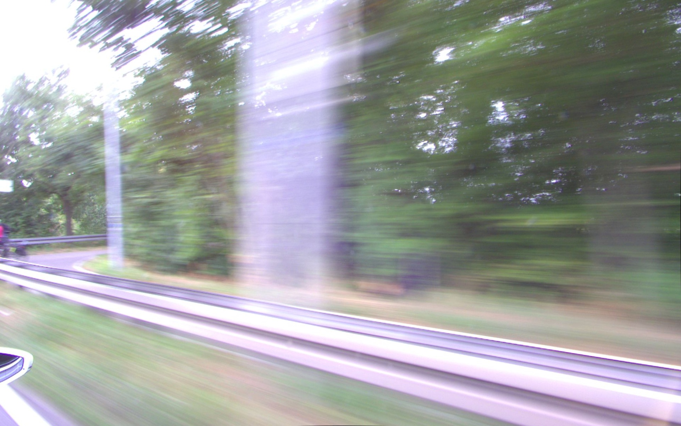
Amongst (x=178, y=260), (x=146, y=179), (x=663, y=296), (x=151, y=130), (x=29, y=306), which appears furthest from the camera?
(x=146, y=179)

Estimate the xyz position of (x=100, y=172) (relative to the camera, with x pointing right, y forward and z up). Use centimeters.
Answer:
(-900, 1303, 170)

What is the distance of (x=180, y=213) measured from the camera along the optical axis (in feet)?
40.1

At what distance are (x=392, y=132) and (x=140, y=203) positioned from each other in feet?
30.4

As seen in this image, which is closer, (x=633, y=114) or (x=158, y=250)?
(x=633, y=114)

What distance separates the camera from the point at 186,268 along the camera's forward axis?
36.1ft

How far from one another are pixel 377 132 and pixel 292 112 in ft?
11.9

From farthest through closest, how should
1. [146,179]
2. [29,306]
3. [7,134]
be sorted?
[7,134]
[146,179]
[29,306]

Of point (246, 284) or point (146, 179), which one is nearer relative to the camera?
point (246, 284)

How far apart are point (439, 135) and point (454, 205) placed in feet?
6.01

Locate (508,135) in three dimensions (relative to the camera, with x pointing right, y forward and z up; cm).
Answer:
(403, 840, 194)

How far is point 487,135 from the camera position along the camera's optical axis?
30.5ft

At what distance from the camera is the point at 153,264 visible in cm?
1163

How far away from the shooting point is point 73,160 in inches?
512

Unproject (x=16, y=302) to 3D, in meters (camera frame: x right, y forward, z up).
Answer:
(-5.48, 5.88, -1.36)

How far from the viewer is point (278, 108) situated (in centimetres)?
276

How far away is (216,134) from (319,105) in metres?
5.67

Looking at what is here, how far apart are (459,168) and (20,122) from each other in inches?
845

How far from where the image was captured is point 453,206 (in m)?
7.83

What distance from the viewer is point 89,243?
69.8 feet

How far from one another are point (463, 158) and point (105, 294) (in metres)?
8.00

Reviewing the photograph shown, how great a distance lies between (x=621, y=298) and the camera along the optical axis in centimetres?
596

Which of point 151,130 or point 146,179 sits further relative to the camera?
point 146,179
